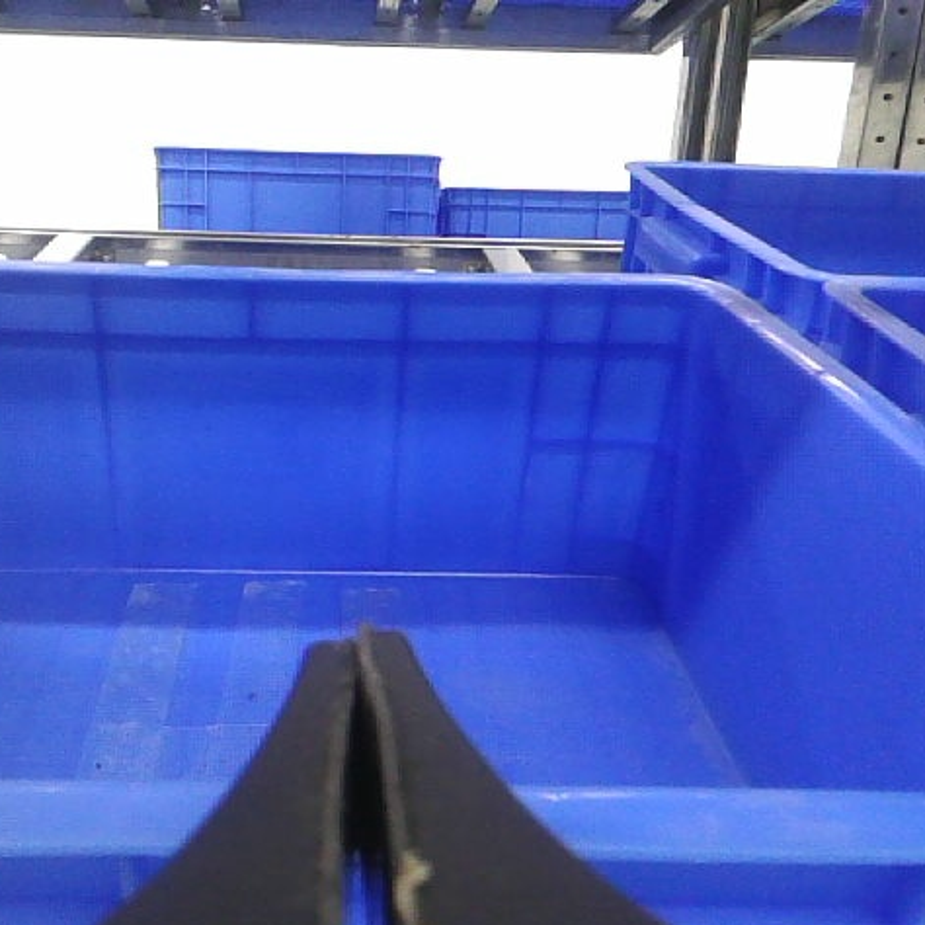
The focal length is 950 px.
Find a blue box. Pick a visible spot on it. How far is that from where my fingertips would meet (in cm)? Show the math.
Where the fingertips would meet: pixel (358, 707), depth ~ 11.7 cm
Blue box: pixel (213, 190), depth ~ 113.1 cm
Ahead = object depth - fingertip depth = 113.1 - 11.7 = 101.4 cm
Right of the fingertips ~ -16.5 cm
Down from the fingertips ~ -33.6 cm
Straight-line distance = sqrt(ahead**2 + right**2 + down**2) = sqrt(101.4**2 + (-16.5)**2 + (-33.6)**2) = 108.1 cm
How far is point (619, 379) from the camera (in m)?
0.427
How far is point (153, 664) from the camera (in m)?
0.407
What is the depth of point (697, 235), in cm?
54.3
